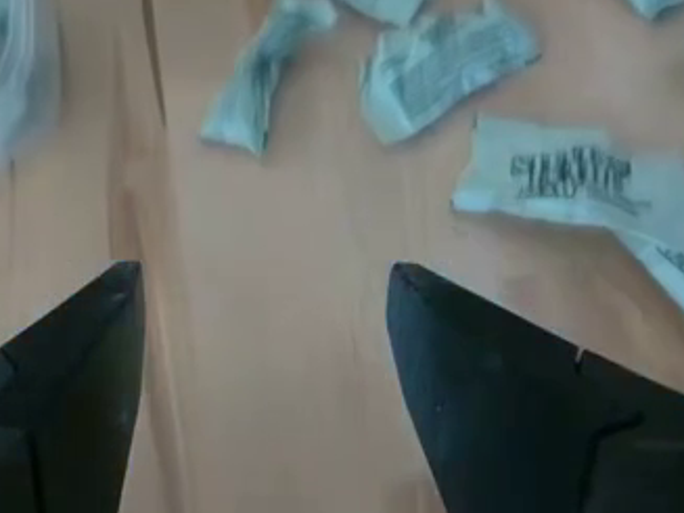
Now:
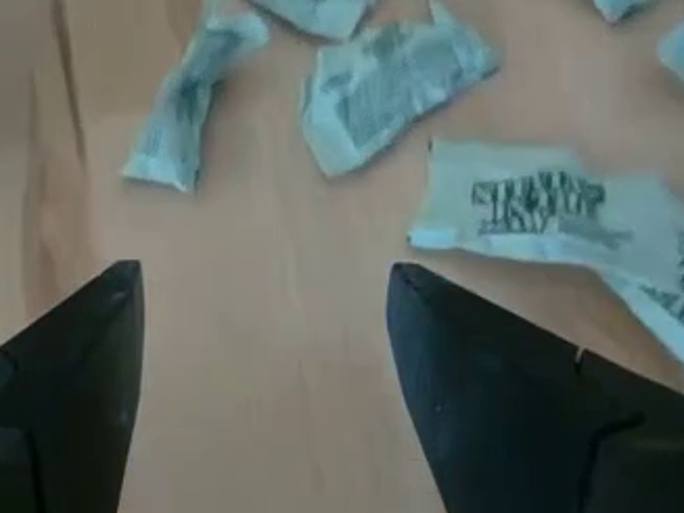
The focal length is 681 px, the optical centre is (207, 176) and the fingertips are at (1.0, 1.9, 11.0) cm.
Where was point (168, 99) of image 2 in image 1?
[244, 70]
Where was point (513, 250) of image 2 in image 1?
[545, 212]
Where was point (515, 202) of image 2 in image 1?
[549, 172]
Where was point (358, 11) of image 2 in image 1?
[417, 0]
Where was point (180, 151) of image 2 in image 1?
[253, 117]
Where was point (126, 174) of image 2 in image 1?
[203, 135]
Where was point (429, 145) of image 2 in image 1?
[475, 121]
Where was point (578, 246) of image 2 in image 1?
[603, 211]
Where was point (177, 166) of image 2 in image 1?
[249, 130]
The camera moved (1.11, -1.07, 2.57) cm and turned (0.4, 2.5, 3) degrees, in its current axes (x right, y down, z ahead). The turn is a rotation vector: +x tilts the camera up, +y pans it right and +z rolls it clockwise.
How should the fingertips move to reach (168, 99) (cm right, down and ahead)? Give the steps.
Same point in image 1: (244, 70)
Lens distortion: small
Corrected for the turn = (244, 70) rotated by (-0.4, -2.5, -3) degrees = (209, 74)
Shift in x = 209 - 168 = 41 px
Pixels from centre = 209 - 207 = 2 px
Depth = (focal length * move right - pixels from centre * move ahead) / shift = (681 * 1.11 - 2 * 2.57) / 41 = (755.91 - 5.14) / 41 = 750.77 / 41 = 18.3 cm
Right of the camera = (x - centre x) * depth / focal length = (168 - 207) * 18.3 / 681 = -1.0 cm
Down from the camera = (y - centre y) * depth / focal length = (99 - 176) * 18.3 / 681 = -2.1 cm
From the fingertips = (right, down, depth) - fingertips = (-1.0, -2.1, 18.3) - (1.0, 1.9, 11.0) = (-2.0, -4.0, 7.3) cm
Between the fingers? no
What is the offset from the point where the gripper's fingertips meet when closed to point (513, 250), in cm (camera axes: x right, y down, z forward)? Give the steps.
Same point in image 1: (545, 212)
Lens distortion: small
Corrected for the turn = (545, 212) rotated by (-0.4, -2.5, -3) degrees = (510, 199)
Shift in y = 199 - 250 = -51 px
Pixels from centre = 199 - 176 = 23 px
Depth = (focal length * move down - pixels from centre * move ahead) / shift = (681 * (-1.07) - 23 * 2.57) / (-51) = (-728.67 - 59.11) / (-51) = -787.78 / (-51) = 15.4 cm
Right of the camera = (x - centre x) * depth / focal length = (513 - 207) * 15.4 / 681 = 6.9 cm
Down from the camera = (y - centre y) * depth / focal length = (250 - 176) * 15.4 / 681 = 1.7 cm
From the fingertips = (right, down, depth) - fingertips = (6.9, 1.7, 15.4) - (1.0, 1.9, 11.0) = (5.9, -0.2, 4.4) cm
Between the fingers? no
